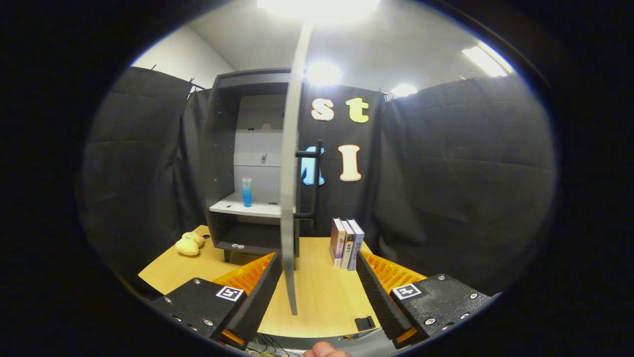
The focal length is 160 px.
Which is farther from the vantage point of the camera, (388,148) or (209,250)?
(388,148)

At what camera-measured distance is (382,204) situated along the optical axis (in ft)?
3.579

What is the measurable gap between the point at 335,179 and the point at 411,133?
0.642m

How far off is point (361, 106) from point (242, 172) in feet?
3.342

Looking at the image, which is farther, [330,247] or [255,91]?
[330,247]

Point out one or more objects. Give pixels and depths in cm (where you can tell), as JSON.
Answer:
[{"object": "soft yellow plush toy", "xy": [189, 244], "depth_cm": 56.3}, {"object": "pale shelf", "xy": [237, 207], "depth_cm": 58.0}, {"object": "cabinet door", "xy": [288, 198]}]

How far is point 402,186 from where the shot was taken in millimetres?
980

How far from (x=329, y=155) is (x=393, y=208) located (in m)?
0.606

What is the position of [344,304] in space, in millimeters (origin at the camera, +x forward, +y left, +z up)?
(437, -86, -507)

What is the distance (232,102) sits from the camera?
608mm

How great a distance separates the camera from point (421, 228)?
78.8 cm

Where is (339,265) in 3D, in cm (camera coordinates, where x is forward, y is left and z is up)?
(69.3, -8.7, -44.6)

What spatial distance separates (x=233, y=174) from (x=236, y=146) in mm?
170

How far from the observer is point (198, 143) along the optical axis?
0.923m

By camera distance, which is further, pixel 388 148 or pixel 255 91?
pixel 388 148

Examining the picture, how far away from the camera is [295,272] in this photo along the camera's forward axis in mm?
630

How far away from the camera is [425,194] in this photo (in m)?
0.792

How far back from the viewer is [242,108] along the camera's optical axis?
0.708m
